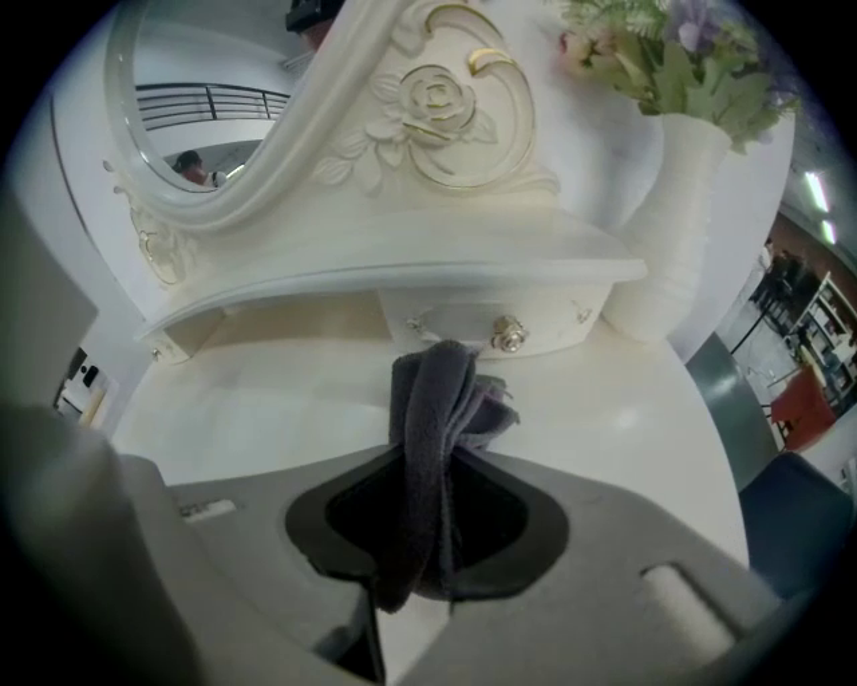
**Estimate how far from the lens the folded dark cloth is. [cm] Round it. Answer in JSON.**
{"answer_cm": 11}

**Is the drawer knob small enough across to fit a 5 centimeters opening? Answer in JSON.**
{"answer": true}

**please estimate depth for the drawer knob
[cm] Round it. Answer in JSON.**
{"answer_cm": 12}

